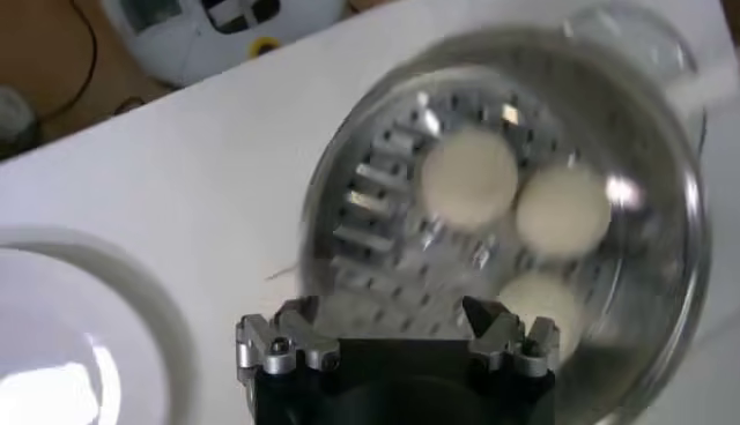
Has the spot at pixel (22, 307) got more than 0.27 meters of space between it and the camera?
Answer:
Yep.
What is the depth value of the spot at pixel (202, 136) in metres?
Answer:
In this image, the depth of the spot at pixel (202, 136) is roughly 0.404 meters.
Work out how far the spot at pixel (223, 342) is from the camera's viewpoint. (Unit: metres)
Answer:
From the viewpoint of this photo, the spot at pixel (223, 342) is 0.418 meters away.
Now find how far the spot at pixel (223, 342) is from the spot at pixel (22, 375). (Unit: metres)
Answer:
A straight line from the spot at pixel (22, 375) to the spot at pixel (223, 342) would be 0.189 meters long.
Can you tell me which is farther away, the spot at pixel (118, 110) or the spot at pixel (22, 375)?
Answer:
Of the spot at pixel (118, 110) and the spot at pixel (22, 375), the one sitting further away is the spot at pixel (118, 110).
